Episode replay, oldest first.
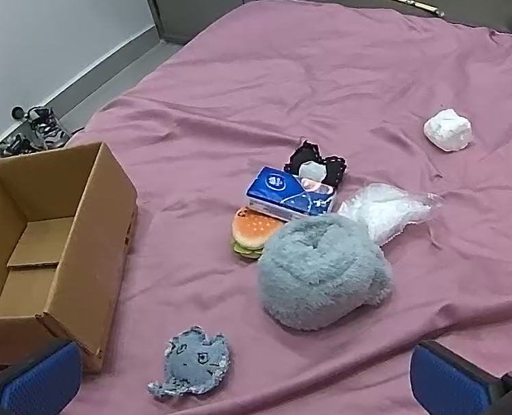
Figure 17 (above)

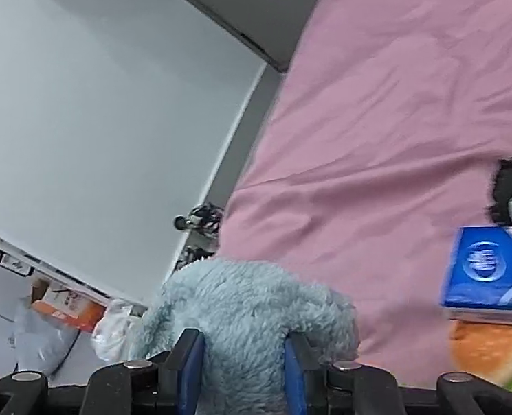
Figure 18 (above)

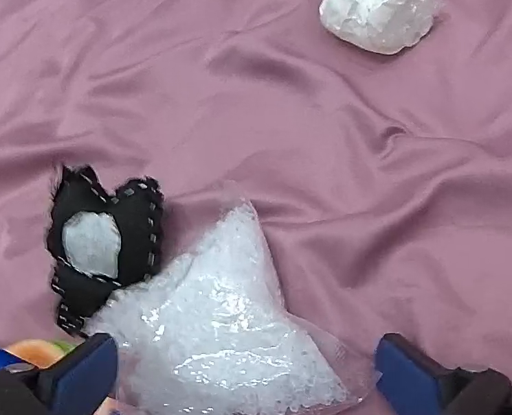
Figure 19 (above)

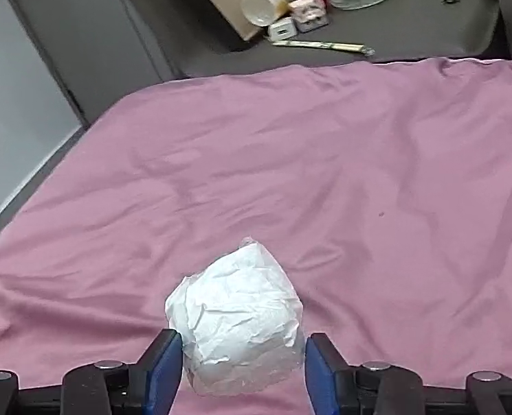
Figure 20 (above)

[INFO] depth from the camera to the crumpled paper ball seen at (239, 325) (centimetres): 13
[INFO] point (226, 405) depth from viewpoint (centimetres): 28
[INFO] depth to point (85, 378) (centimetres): 9
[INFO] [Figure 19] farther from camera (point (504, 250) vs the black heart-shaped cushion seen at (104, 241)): black heart-shaped cushion seen at (104, 241)
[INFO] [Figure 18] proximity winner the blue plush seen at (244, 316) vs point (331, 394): point (331, 394)
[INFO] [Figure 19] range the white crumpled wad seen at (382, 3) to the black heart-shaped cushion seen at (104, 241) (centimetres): 14
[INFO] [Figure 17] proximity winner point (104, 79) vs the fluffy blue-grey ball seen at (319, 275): fluffy blue-grey ball seen at (319, 275)
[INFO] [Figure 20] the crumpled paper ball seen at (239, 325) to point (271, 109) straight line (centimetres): 39
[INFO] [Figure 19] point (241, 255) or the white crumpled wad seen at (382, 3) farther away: white crumpled wad seen at (382, 3)
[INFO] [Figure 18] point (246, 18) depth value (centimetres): 158
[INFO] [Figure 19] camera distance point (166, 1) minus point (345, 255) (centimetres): 12
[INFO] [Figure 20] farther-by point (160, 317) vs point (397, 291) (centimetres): 6
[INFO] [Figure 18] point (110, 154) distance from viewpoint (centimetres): 142
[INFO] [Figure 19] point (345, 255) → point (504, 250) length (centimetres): 5
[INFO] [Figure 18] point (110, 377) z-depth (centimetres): 9
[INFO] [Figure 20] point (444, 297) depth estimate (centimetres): 28
